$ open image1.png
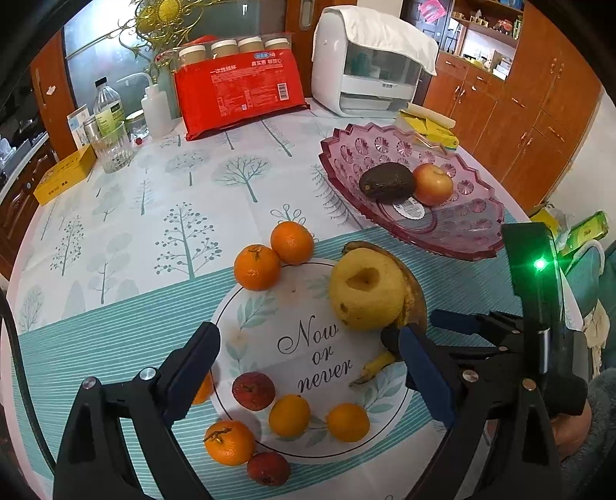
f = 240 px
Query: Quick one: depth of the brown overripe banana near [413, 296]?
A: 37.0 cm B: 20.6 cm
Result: B
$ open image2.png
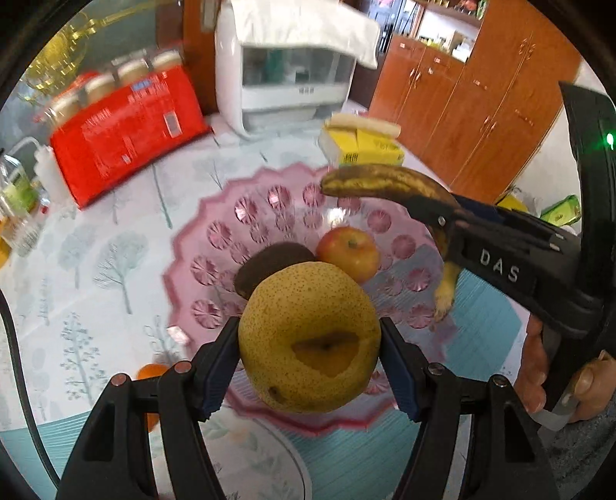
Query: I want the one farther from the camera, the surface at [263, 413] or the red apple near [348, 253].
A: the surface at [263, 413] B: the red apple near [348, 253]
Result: B
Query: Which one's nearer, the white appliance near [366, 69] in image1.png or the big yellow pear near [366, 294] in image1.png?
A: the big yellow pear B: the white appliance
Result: A
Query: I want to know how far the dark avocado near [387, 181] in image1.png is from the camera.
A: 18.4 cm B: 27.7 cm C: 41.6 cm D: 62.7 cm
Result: B
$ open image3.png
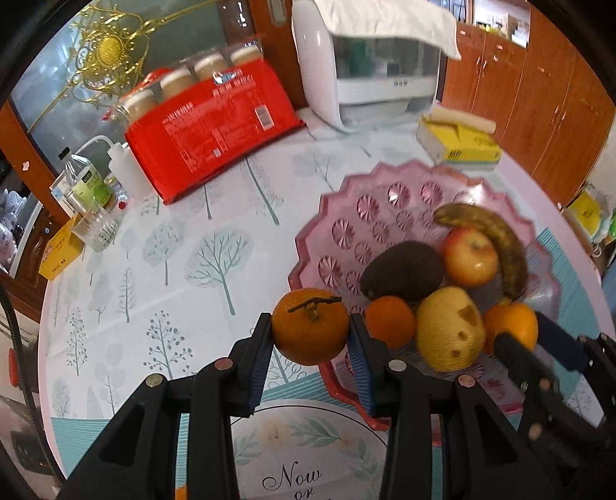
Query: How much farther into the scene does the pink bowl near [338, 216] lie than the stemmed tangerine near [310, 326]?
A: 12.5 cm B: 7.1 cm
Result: A
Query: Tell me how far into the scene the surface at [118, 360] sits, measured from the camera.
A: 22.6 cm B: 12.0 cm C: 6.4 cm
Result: A
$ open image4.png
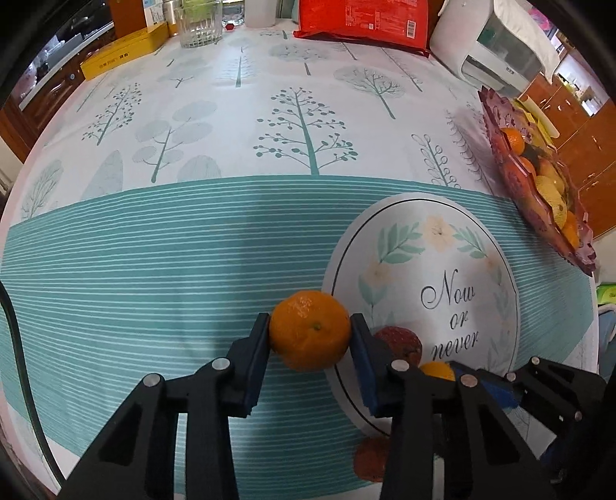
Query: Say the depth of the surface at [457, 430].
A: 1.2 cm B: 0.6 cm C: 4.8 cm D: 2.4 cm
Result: C
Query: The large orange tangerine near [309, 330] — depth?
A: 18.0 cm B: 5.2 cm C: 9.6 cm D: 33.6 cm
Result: C
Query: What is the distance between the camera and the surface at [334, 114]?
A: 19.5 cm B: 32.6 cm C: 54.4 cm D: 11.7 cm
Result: A
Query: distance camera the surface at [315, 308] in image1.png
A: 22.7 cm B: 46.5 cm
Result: A
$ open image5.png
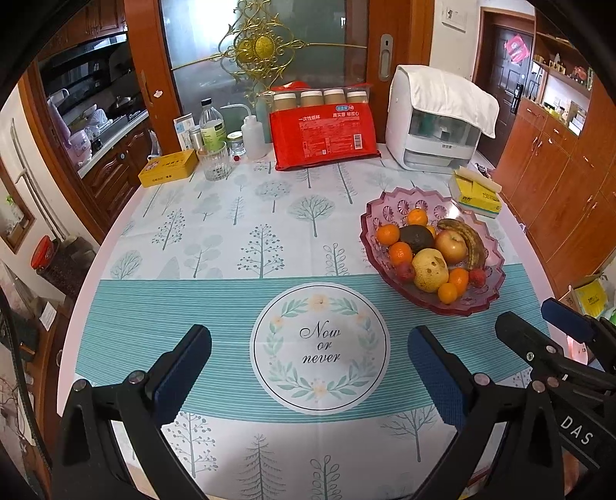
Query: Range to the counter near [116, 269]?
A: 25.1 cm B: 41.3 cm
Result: B
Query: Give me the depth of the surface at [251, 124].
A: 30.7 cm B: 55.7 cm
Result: B
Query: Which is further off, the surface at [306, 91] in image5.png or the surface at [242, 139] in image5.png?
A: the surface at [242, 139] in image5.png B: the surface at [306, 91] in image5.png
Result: A
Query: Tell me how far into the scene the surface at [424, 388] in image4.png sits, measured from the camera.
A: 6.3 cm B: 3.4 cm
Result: A
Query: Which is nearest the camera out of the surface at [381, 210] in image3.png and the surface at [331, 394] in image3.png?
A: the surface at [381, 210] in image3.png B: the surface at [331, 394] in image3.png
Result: B
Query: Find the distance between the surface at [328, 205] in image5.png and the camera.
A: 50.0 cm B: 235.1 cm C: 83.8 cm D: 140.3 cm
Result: A
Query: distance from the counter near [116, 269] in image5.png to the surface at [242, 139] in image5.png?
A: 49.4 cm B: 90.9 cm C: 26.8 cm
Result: A
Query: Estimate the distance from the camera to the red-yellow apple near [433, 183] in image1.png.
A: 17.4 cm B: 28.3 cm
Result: B
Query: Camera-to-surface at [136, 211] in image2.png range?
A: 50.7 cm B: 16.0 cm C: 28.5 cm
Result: C
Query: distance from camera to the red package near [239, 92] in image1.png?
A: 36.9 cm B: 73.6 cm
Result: A
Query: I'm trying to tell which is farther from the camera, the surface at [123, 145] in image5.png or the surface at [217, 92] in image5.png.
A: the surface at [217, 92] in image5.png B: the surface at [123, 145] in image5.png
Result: B
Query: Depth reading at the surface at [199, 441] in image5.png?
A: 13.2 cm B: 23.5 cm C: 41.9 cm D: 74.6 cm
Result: B
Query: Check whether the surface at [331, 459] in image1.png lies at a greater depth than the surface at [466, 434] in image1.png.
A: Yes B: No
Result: A
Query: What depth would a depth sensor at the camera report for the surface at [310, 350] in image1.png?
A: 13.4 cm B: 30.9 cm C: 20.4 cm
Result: C
